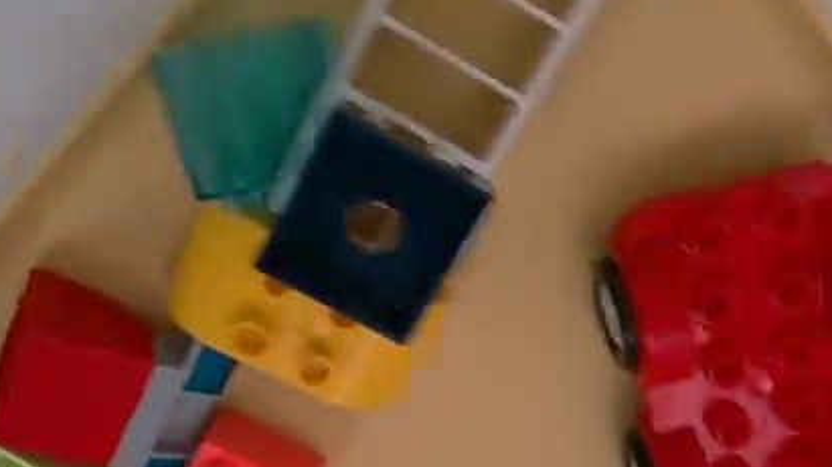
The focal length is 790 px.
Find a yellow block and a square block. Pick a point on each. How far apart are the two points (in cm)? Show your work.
Yellow block: at (241, 312), depth ≈ 18.4 cm
Square block: at (375, 221), depth ≈ 14.7 cm
Gap in the image plane ≈ 3.5 cm
Depth gap = 18.4 - 14.7 = 3.7 cm
Distance = √(gap in the image plane² + depth gap²) = √(3.5² + 3.7²) = 5.1 cm
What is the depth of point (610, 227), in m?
0.192
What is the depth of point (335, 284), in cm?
14.7
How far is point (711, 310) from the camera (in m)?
0.174
